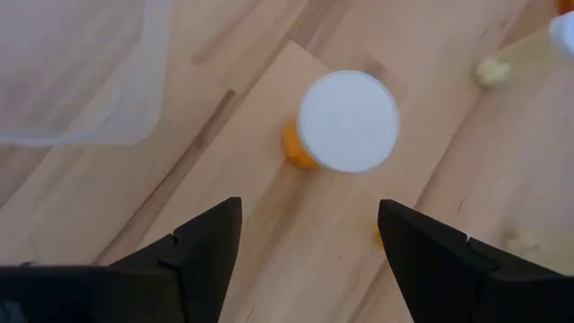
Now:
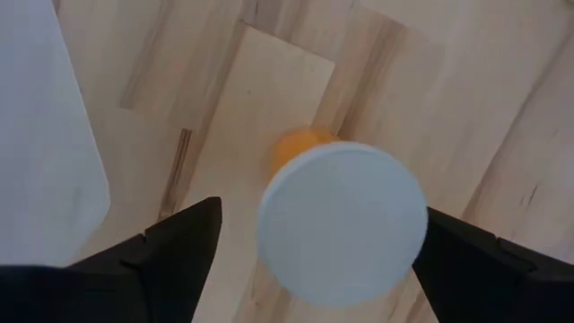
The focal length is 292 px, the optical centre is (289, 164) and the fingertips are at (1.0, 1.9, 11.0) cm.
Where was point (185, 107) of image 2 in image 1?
[236, 75]
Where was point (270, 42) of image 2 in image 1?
[302, 52]
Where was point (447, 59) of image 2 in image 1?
[410, 96]
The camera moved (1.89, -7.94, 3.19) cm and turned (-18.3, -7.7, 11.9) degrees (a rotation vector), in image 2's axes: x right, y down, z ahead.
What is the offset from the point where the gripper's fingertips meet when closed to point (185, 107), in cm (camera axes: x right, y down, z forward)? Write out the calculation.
Match in image 1: (236, 75)
Lens distortion: small
With the camera's turn undone = (236, 75) rotated by (18.3, 7.7, -11.9) degrees = (241, -27)
Shift in y = -27 - 107 = -134 px
Pixels from centre = -27 - 164 = -191 px
Depth = (focal length * move down - pixels from centre * move ahead) / shift = (292 * (-7.94) - (-191) * 3.19) / (-134) = (-2318.48 - (-609.29)) / (-134) = -1709.19 / (-134) = 12.8 cm
Right of the camera = (x - centre x) * depth / focal length = (185 - 289) * 12.8 / 292 = -4.6 cm
Down from the camera = (y - centre y) * depth / focal length = (107 - 164) * 12.8 / 292 = -2.5 cm
Offset = (right, down, depth) - fingertips = (-4.6, -2.5, 12.8) - (1.0, 1.9, 11.0) = (-5.6, -4.4, 1.8) cm
Would the fingertips close on that exact spot? no
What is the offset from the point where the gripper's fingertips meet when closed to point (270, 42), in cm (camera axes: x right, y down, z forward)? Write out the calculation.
Match in image 1: (302, 52)
Lens distortion: small
With the camera's turn undone = (302, 52) rotated by (18.3, 7.7, -11.9) degrees = (309, -81)
Shift in y = -81 - 42 = -123 px
Pixels from centre = -81 - 164 = -245 px
Depth = (focal length * move down - pixels from centre * move ahead) / shift = (292 * (-7.94) - (-245) * 3.19) / (-123) = (-2318.48 - (-781.55)) / (-123) = -1536.93 / (-123) = 12.5 cm
Right of the camera = (x - centre x) * depth / focal length = (270 - 289) * 12.5 / 292 = -0.8 cm
Down from the camera = (y - centre y) * depth / focal length = (42 - 164) * 12.5 / 292 = -5.2 cm
Offset = (right, down, depth) - fingertips = (-0.8, -5.2, 12.5) - (1.0, 1.9, 11.0) = (-1.8, -7.1, 1.5) cm
Would the fingertips close on that exact spot? no
